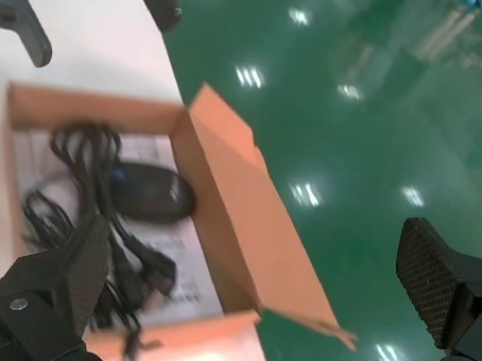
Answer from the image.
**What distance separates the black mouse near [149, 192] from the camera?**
~424 mm

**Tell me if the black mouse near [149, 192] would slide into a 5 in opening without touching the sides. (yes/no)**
yes

